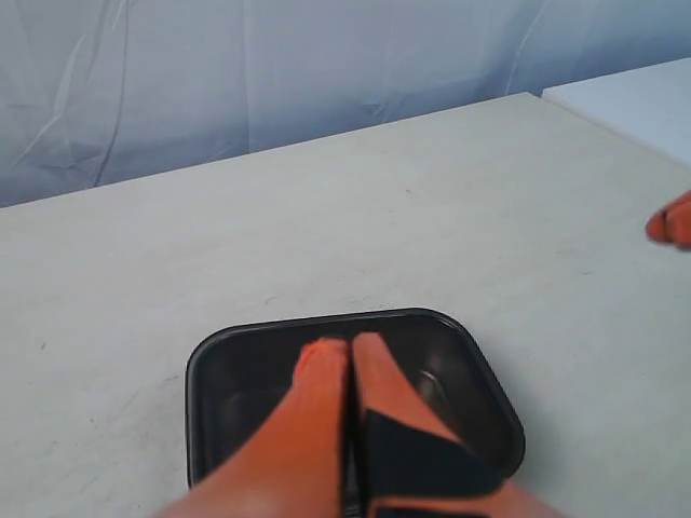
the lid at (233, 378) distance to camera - 421 mm
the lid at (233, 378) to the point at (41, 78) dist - 433 mm
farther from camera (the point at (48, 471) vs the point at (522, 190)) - The point at (522, 190)
